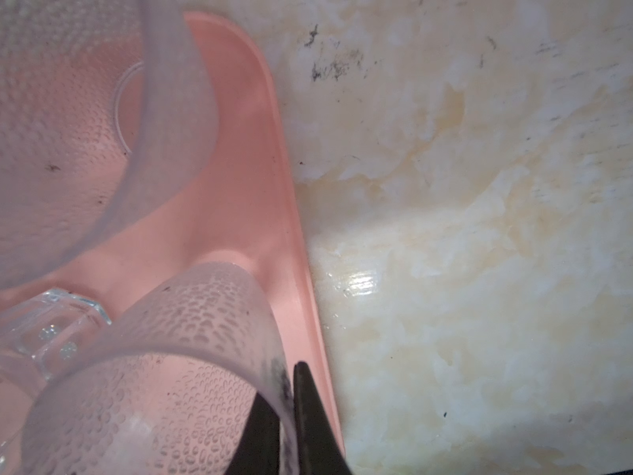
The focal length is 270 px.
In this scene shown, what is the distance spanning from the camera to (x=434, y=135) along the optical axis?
147mm

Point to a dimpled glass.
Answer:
(163, 370)

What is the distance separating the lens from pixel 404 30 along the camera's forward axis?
132 mm

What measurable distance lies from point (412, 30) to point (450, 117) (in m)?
0.045

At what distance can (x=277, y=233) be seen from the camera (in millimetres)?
145

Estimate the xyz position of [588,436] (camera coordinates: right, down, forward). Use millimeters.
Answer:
(188, 130, 217)

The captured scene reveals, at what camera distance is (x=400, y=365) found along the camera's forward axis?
0.182 meters

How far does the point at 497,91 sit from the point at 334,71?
8.5 cm

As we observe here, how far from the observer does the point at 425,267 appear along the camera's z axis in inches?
6.56

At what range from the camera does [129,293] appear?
0.143 metres

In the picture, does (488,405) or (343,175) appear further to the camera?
(488,405)

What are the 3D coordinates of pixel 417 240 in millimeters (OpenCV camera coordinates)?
(56, 1, 161)

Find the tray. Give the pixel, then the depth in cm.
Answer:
[283, 214], 14.3 cm

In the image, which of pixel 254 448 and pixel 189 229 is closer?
pixel 254 448

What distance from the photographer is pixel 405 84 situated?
0.454 ft

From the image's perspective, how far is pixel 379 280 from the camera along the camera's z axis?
165 mm

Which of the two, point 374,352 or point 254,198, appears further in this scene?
point 374,352

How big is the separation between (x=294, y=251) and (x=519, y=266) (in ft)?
0.444

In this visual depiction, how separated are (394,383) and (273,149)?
15.9cm
